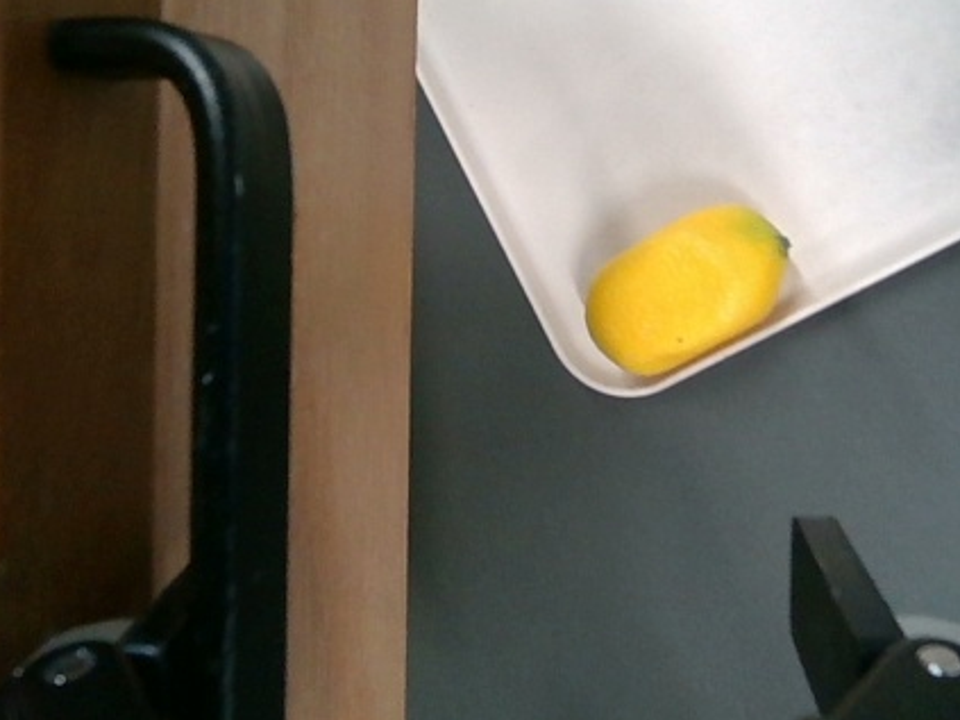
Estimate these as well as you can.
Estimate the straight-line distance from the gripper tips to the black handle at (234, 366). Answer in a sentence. The black handle at (234, 366) sits 67 mm from the gripper's fingertips.
